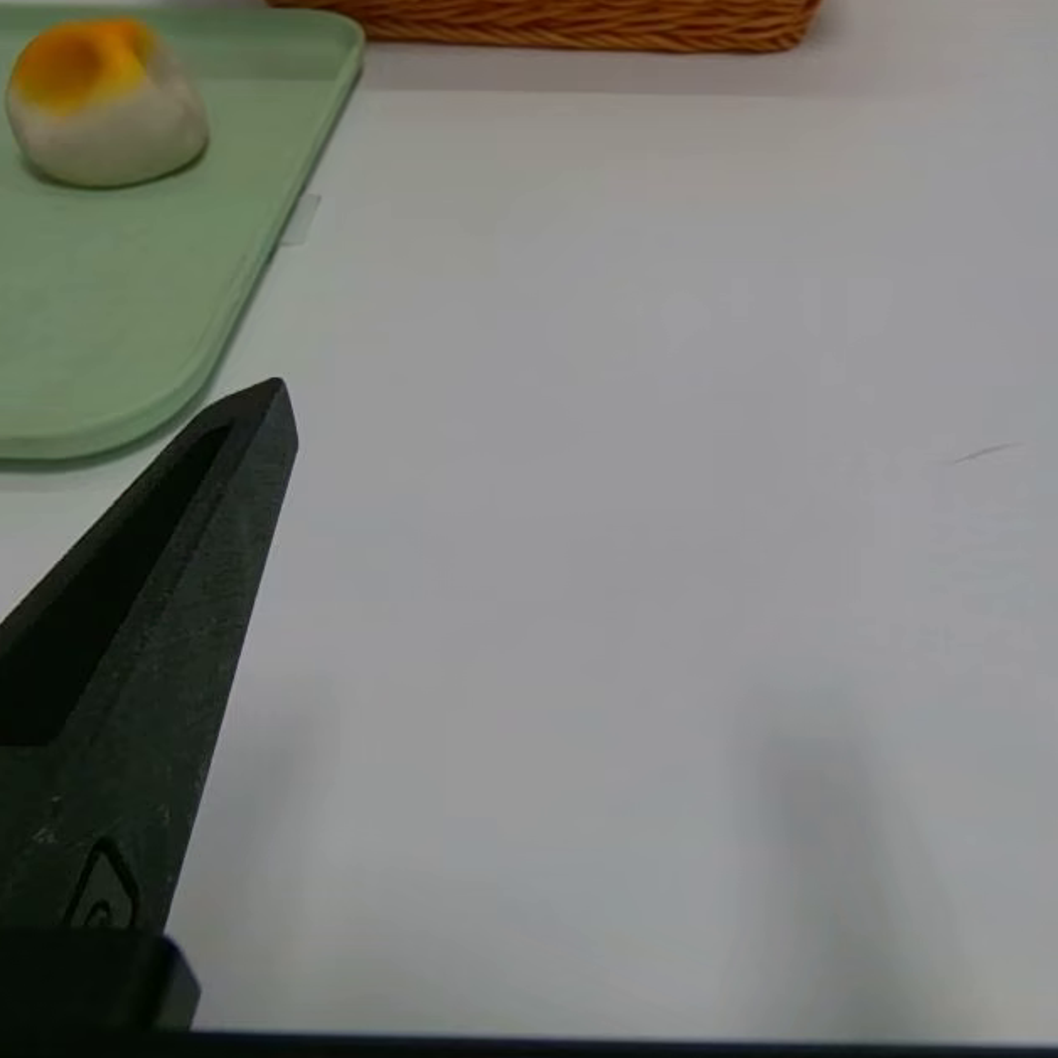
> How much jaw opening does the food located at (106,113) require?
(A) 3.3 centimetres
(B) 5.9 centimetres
B
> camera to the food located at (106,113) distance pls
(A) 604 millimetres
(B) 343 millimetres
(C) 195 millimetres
B
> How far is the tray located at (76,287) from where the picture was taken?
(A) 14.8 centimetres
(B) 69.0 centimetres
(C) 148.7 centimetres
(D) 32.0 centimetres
D
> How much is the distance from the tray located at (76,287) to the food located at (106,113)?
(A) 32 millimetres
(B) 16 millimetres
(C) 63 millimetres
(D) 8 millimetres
C
